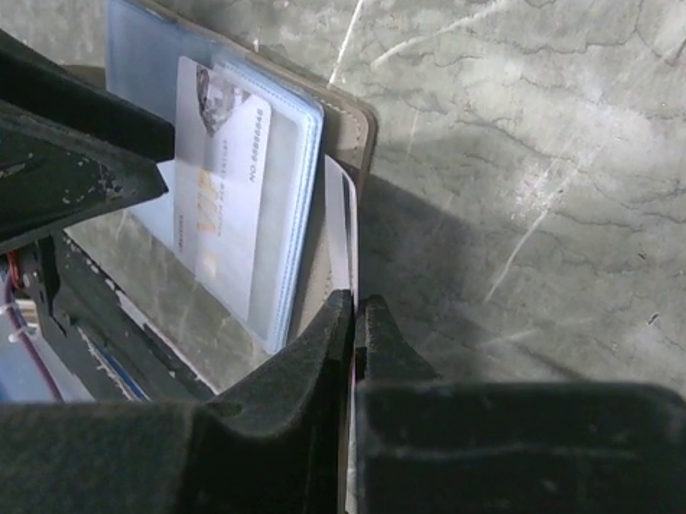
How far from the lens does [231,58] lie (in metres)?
0.19

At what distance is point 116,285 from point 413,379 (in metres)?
0.30

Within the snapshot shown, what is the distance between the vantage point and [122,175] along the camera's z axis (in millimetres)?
194

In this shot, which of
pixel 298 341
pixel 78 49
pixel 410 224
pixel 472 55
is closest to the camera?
pixel 298 341

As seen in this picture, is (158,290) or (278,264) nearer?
(278,264)

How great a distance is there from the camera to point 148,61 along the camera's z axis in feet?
0.76

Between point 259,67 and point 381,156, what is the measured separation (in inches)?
2.24

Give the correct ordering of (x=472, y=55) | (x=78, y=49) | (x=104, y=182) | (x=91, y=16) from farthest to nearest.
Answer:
(x=78, y=49)
(x=91, y=16)
(x=104, y=182)
(x=472, y=55)

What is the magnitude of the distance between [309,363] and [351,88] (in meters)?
0.09

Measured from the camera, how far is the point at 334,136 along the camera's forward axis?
16.7cm

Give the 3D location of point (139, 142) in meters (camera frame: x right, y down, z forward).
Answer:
(-0.077, -0.044, 0.220)

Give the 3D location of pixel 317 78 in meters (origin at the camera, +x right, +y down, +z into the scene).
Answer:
(-0.008, -0.055, 0.173)

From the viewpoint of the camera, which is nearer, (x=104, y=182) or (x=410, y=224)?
(x=410, y=224)

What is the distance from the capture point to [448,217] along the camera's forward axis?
15.0 cm

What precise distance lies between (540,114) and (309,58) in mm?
79

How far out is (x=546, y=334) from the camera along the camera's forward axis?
13.8 cm

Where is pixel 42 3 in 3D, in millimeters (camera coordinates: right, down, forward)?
(-165, -140, 316)

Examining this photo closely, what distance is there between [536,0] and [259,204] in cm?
11.2

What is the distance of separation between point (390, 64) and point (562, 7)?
0.163 feet

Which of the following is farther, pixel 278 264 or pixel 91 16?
pixel 91 16

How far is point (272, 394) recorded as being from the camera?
8.3 cm

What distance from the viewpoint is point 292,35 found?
175mm

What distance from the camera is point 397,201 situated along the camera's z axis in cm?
16.2
